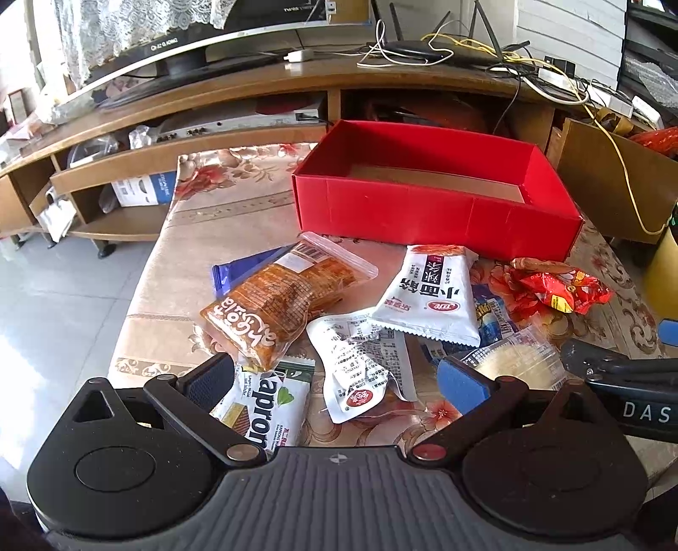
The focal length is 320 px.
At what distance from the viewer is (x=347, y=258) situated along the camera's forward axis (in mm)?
268

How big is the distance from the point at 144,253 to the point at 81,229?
0.695ft

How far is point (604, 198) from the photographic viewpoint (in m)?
0.452

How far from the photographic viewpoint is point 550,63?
504mm

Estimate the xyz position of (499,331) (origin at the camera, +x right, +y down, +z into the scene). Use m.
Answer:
(0.127, 0.036, 0.226)

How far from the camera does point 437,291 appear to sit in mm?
225

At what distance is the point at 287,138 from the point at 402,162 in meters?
0.175

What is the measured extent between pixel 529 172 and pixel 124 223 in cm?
82.7

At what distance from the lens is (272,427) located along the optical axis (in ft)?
0.597

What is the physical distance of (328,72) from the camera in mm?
393

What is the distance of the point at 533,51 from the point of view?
53.5 cm

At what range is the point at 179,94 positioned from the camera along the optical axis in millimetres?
428

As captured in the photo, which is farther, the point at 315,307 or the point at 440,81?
the point at 440,81

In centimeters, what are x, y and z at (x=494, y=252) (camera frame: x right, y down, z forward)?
(14.7, -3.2, 27.3)

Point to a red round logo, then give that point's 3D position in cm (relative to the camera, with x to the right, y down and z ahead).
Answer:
[359,398], at (1.2, 6.5, 17.5)

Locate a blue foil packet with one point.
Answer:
[241, 271]

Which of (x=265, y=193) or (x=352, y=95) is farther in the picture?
(x=352, y=95)

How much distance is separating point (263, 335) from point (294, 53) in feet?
1.892

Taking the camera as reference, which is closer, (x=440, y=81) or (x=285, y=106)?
(x=440, y=81)
